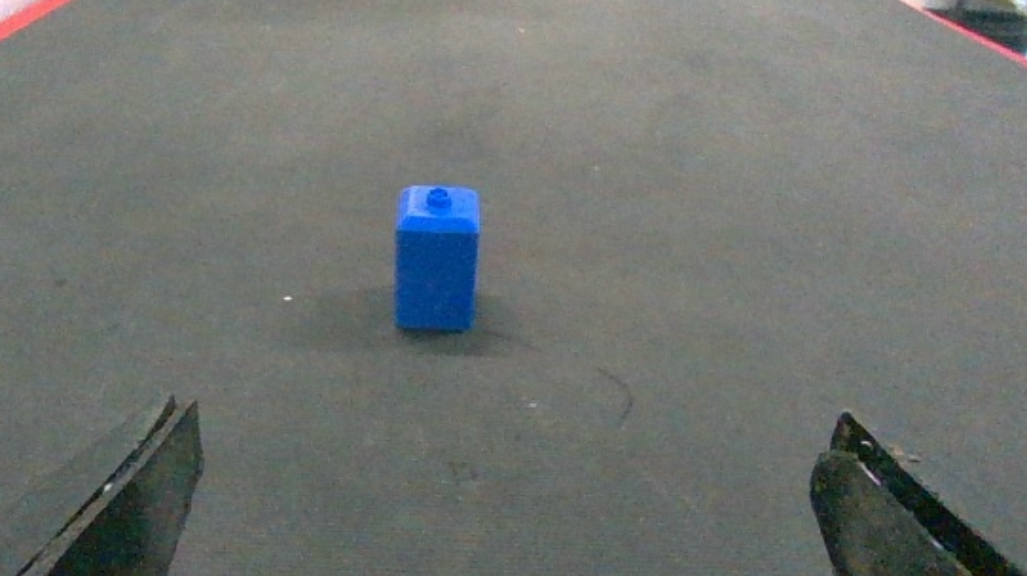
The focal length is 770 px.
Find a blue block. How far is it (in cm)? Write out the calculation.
Location: (436, 216)
Endpoints: (435, 328), (439, 188)
Apparent size = sqrt((439 - 435)^2 + (328 - 188)^2) = 140 px
Actual size: about 8.2 cm
Depth = focal length * actual size / apparent size = 770 * 8.2 / 140 = 45.1 cm
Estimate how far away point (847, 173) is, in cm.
67.9
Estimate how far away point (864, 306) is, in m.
0.49
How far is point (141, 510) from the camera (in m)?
0.09
